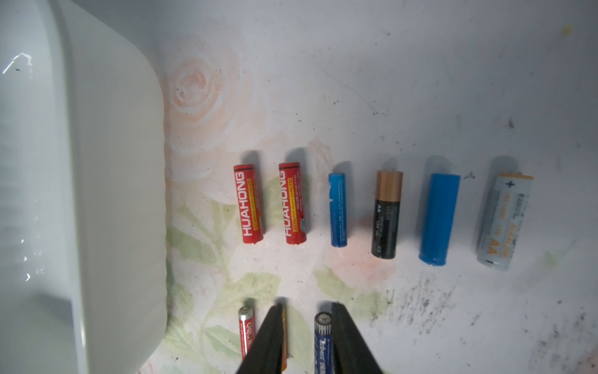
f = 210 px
> left or right for the dark blue battery at (323, 343)
Answer in a sentence.
For the dark blue battery at (323, 343), it's right.
> how much further forward from the gripper tips to the dark blue battery at (323, 343)
Answer in a sentence.
The dark blue battery at (323, 343) is 2.0 cm ahead.
> For the gripper to line up with the dark blue battery at (323, 343), what vertical move in the tool frame is needed? Answer in a sentence.
You need 5.7 cm down.
